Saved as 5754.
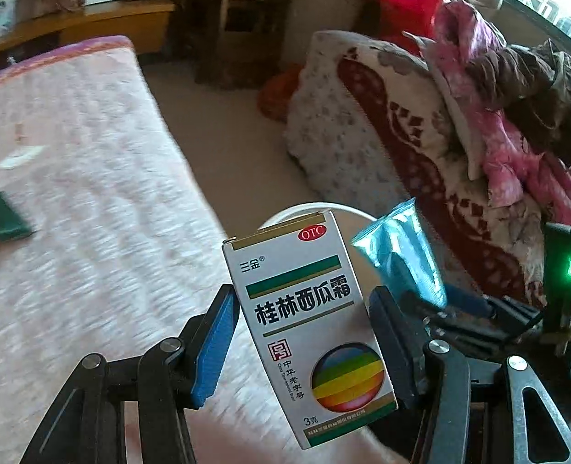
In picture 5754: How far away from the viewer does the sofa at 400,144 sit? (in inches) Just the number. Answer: 22.6
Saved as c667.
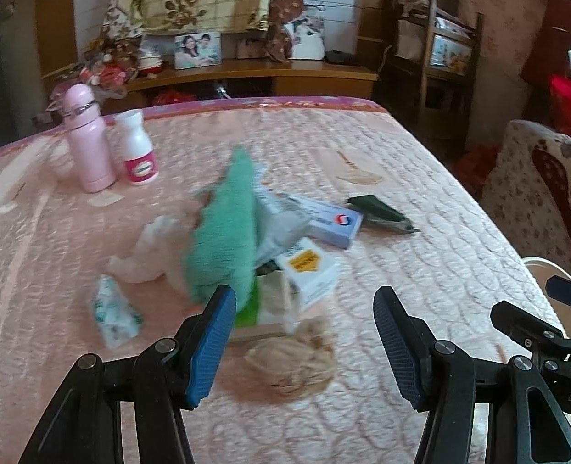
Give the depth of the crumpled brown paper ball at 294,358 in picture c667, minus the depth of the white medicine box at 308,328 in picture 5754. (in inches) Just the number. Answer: 2.6
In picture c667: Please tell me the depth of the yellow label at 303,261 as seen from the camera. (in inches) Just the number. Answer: 9.3
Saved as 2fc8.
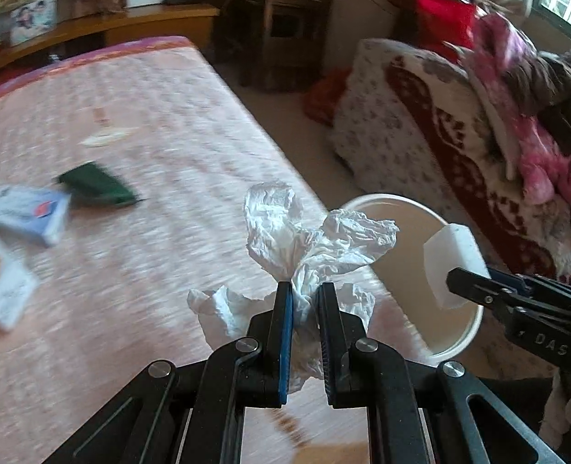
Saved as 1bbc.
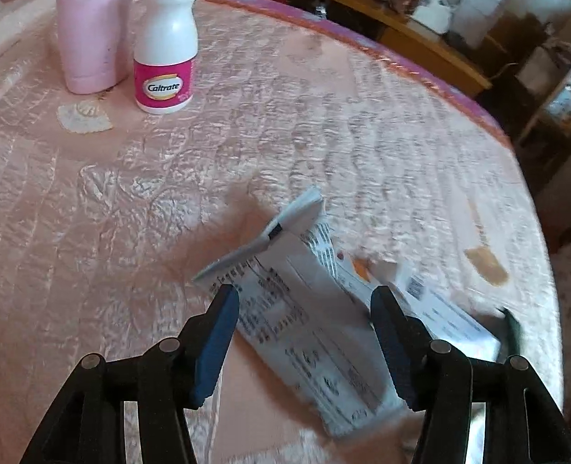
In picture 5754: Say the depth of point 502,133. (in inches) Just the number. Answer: 16.4
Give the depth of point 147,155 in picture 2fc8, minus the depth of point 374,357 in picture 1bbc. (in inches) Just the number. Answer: 5.9
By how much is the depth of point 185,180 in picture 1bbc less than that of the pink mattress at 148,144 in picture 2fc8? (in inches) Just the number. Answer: 4.1
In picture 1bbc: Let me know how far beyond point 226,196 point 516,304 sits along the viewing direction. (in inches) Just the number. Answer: 1.5
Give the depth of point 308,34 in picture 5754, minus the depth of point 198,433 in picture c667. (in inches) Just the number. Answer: 42.1
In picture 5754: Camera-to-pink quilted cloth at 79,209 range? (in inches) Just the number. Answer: 7.9
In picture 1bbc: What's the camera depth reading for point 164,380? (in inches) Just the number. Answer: 2.6
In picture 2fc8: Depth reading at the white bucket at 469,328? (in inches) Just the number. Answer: 12.5
